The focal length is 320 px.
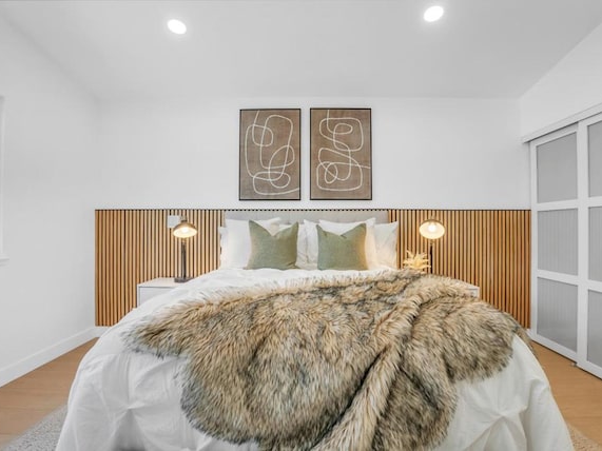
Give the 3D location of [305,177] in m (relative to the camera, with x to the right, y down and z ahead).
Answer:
(0.05, -0.51, 3.43)

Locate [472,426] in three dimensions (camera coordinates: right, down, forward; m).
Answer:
(0.62, 0.72, 1.16)

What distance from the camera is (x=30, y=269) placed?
8.52 feet

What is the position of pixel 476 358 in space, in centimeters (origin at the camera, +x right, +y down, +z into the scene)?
(67, 51, 122)

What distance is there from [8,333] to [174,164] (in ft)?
6.42

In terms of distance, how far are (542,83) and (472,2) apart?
1313 mm

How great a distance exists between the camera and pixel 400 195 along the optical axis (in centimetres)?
341

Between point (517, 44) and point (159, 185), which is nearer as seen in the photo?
point (517, 44)

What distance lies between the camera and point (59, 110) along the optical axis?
9.57 ft

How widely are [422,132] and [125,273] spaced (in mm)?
3473

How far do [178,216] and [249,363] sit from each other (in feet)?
7.81

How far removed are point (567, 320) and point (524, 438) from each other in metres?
2.25

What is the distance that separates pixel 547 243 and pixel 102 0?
428 cm

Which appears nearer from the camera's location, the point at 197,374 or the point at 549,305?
the point at 197,374

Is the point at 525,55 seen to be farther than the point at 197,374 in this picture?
Yes

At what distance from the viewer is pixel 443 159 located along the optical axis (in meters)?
3.41

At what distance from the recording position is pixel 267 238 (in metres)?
2.76

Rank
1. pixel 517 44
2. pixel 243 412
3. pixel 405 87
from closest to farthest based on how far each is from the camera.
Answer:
pixel 243 412, pixel 517 44, pixel 405 87

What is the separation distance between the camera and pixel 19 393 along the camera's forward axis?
221cm

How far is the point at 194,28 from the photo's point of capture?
2557 mm

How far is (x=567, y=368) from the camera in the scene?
8.59 ft

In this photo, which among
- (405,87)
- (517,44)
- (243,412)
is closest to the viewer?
(243,412)

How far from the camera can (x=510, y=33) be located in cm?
256
